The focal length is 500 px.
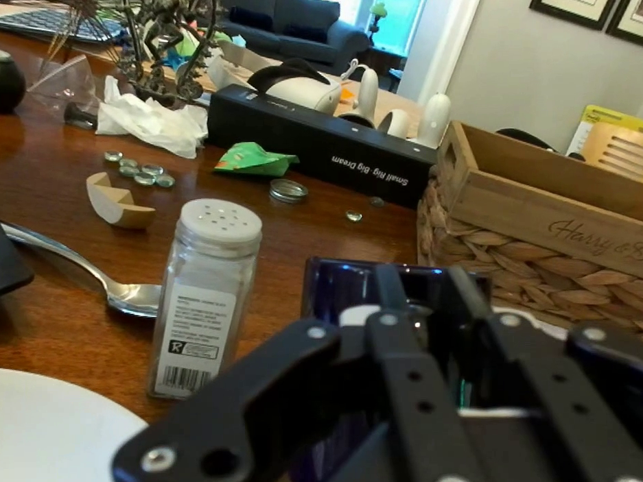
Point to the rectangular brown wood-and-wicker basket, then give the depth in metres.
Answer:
(609, 243), 0.429 metres

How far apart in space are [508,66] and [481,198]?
7.221ft

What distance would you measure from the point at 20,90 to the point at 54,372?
16.23 inches

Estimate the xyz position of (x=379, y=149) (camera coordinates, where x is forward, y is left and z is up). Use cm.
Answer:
(62.6, -7.2, 11.4)

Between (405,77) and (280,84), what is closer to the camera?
(280,84)

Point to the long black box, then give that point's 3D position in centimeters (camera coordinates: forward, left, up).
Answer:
(322, 144), at (63.4, -0.2, 12.2)

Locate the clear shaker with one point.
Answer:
(208,269)

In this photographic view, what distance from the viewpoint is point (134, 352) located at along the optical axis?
29.9 cm

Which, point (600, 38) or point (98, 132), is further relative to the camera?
point (600, 38)

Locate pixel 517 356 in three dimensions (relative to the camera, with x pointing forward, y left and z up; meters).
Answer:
(0.105, -0.041, -0.024)

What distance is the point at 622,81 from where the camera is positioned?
8.055 ft

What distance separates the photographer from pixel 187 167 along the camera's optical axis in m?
0.570

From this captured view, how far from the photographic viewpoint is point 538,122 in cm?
250.3

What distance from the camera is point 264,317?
36.4cm

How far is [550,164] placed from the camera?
1.923ft

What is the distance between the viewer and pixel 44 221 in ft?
1.301

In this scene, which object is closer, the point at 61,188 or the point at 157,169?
the point at 61,188

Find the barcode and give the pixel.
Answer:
(184, 379)

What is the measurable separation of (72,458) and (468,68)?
2430 millimetres

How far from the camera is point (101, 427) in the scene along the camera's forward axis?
0.221m

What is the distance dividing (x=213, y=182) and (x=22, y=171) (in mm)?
179
